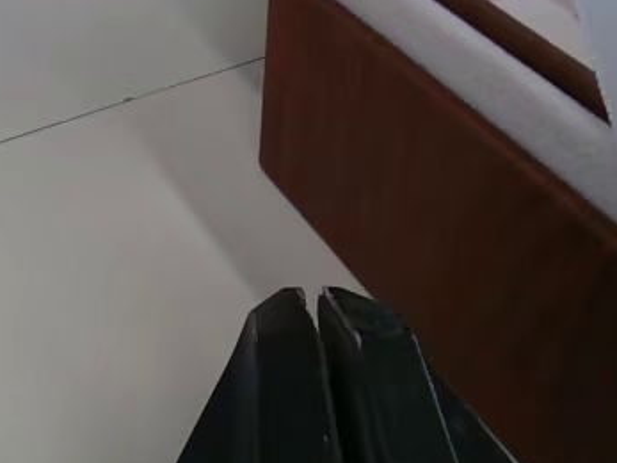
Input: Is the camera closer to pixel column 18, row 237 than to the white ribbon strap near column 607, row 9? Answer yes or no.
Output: No.
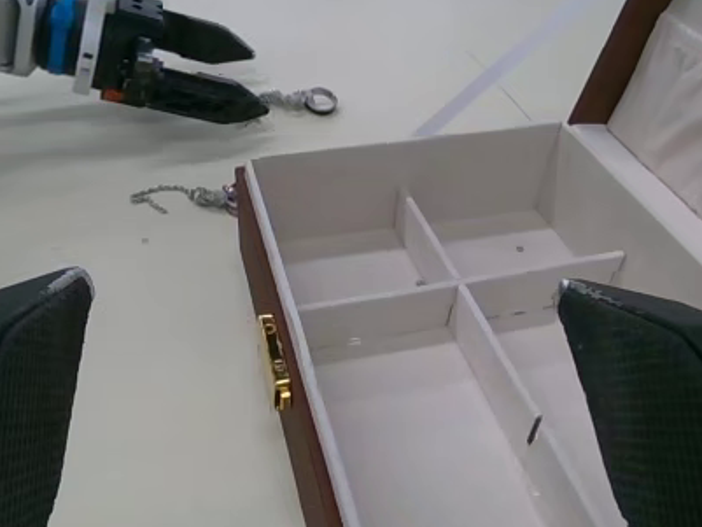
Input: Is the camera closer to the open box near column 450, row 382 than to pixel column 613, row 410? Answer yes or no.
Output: No.
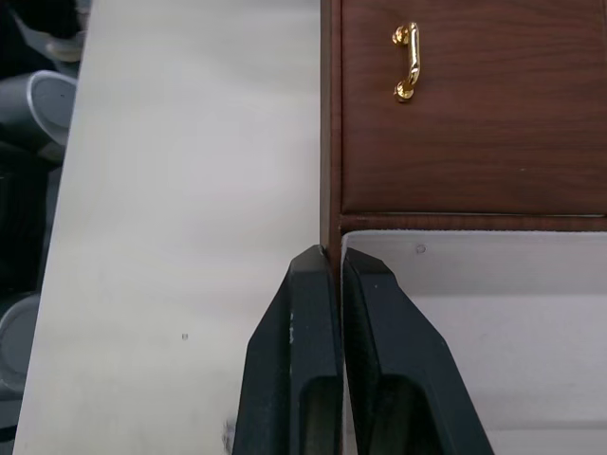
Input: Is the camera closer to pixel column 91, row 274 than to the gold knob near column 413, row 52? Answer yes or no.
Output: No.
